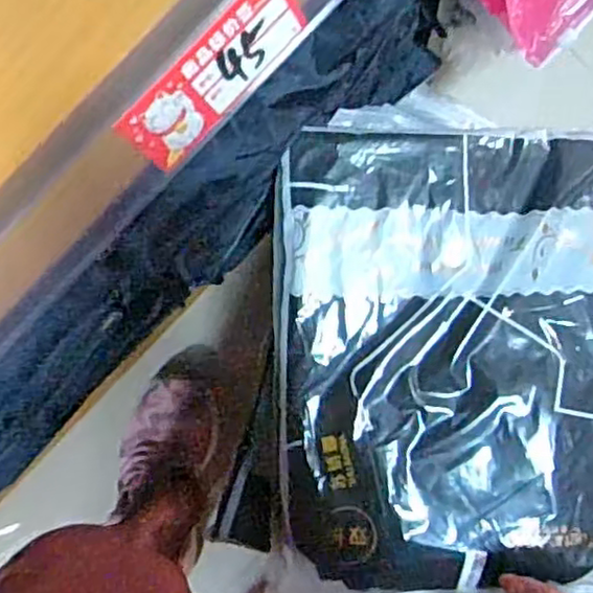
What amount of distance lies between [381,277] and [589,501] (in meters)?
0.211

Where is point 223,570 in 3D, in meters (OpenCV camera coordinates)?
(-0.083, 0.316, 0.817)

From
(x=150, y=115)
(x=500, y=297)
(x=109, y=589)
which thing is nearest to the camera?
(x=150, y=115)

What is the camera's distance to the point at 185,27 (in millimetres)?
290

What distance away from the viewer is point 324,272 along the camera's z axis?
483 millimetres

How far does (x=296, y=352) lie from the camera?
482mm

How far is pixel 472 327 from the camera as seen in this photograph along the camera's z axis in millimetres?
478

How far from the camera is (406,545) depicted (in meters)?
0.463

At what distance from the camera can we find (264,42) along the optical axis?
312 mm

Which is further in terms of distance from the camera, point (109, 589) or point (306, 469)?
point (306, 469)

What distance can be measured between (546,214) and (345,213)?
0.451ft

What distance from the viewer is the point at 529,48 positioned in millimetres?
447

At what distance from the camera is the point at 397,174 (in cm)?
48.2

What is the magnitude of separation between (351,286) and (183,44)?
8.91 inches

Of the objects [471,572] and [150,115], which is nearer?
[150,115]

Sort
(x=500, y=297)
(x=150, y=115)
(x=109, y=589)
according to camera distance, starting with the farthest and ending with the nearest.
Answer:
(x=500, y=297) > (x=109, y=589) > (x=150, y=115)

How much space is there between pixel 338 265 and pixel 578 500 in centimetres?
23.0

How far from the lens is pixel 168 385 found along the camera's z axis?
2.524ft

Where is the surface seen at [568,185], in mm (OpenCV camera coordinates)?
(189, -77, 479)

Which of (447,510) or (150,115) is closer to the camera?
(150,115)

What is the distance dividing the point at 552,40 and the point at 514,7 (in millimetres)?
31

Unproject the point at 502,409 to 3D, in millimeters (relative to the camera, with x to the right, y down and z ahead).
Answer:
(140, 76, 465)
